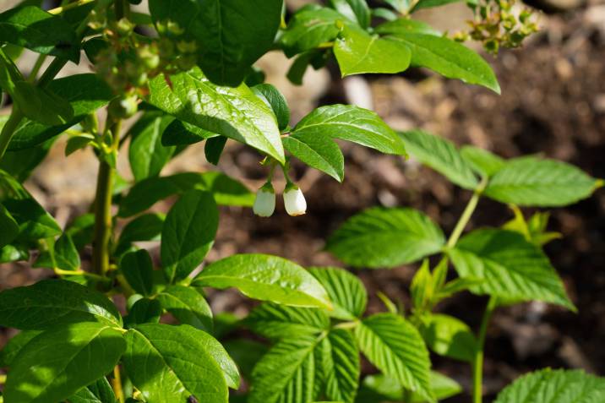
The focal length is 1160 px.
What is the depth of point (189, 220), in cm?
43.3
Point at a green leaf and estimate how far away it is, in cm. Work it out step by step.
Pixel: (265, 280)
Endpoints: (204, 268), (326, 293)
Size in the image = sqrt((326 - 204)^2 + (293 - 268)^2) = 125 px
True size: about 4.4 cm
Depth = focal length * true size / size in the image = 1160 * 4.4 / 125 = 40.8 cm
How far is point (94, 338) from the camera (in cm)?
35.8
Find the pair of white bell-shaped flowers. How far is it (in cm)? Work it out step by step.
Pixel: (289, 200)
Endpoints: (254, 201), (306, 200)
Size in the image = sqrt((306 - 254)^2 + (201 - 200)^2) = 52 px
True size: about 1.8 cm
Depth = focal length * true size / size in the image = 1160 * 1.8 / 52 = 40.2 cm
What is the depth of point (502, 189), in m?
0.578
